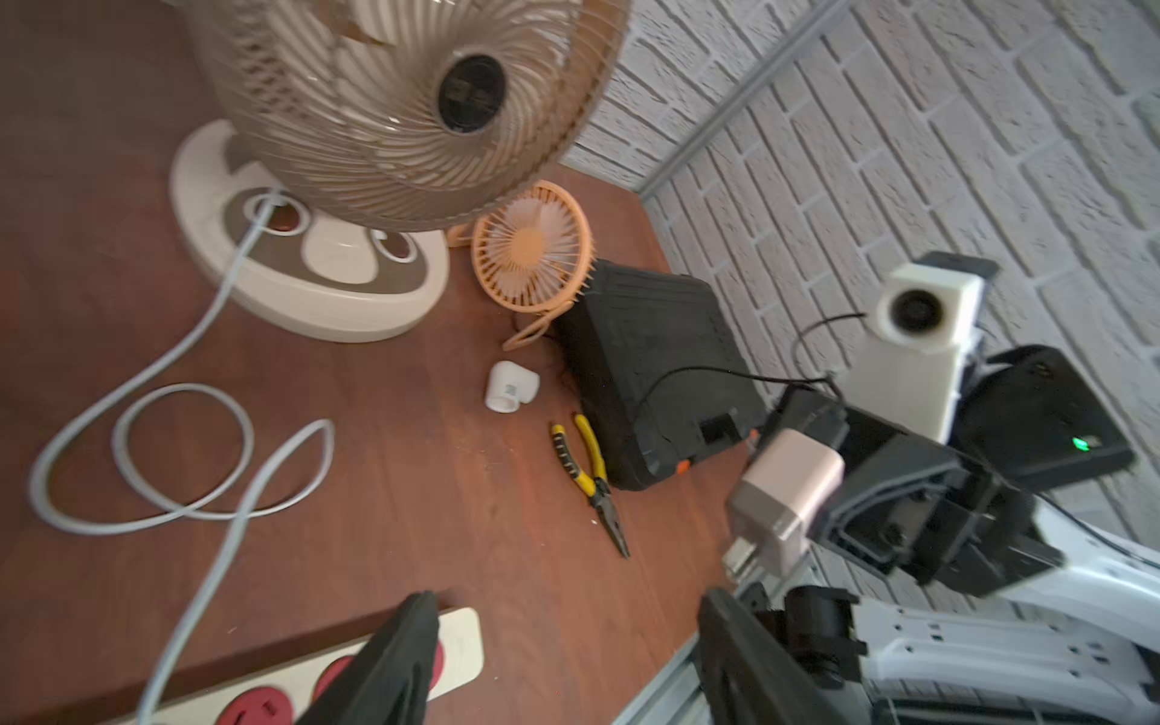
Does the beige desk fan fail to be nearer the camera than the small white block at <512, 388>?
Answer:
no
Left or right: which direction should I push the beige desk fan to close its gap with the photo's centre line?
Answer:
right
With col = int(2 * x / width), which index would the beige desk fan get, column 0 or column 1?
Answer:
column 0
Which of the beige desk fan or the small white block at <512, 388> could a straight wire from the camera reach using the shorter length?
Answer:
the beige desk fan
